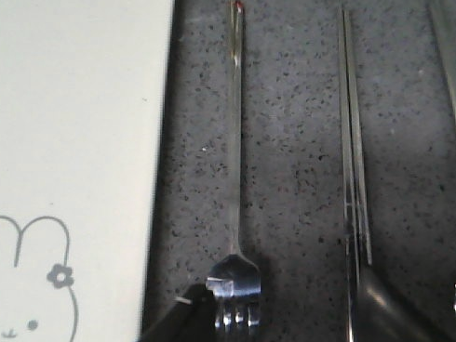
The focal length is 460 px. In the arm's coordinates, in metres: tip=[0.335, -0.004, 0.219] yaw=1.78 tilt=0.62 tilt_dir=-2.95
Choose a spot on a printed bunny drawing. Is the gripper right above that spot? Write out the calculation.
Printed bunny drawing: at (33, 312)
Where the gripper would land: (289, 315)
Error right in the image ≈ -0.116 m
Error up in the image ≈ 0.004 m
Image right, in the arm's axes = (cos(yaw), sin(yaw)) = (cos(1.78), sin(1.78)) = (-0.208, 0.978)
Image up, in the arm's axes = (-sin(yaw), cos(yaw)) = (-0.978, -0.208)
Move = error right × image right + error up × image up = -0.116 × (-0.208, 0.978) + 0.004 × (-0.978, -0.208) = (0.020, -0.114) m
New position = tip + move = (0.335, -0.004) + (0.020, -0.114) = (0.355, -0.118) m
Length of the move = √(0.020² + (-0.114)²) = 0.116 m
Lined up (within 0.02 m)? 0.116 ≥ 0.02, so no
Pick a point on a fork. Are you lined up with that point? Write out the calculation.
Fork: at (234, 279)
Where the gripper would land: (289, 315)
Error right in the image ≈ -0.024 m
Error up in the image ≈ 0.016 m
Image right, in the arm's axes = (cos(yaw), sin(yaw)) = (cos(1.78), sin(1.78)) = (-0.208, 0.978)
Image up, in the arm's axes = (-sin(yaw), cos(yaw)) = (-0.978, -0.208)
Move = error right × image right + error up × image up = -0.024 × (-0.208, 0.978) + 0.016 × (-0.978, -0.208) = (-0.011, -0.027) m
New position = tip + move = (0.335, -0.004) + (-0.011, -0.027) = (0.324, -0.031) m
Length of the move = √((-0.011)² + (-0.027)²) = 0.029 m
Lined up (within 0.02 m)? 0.029 ≥ 0.02, so no
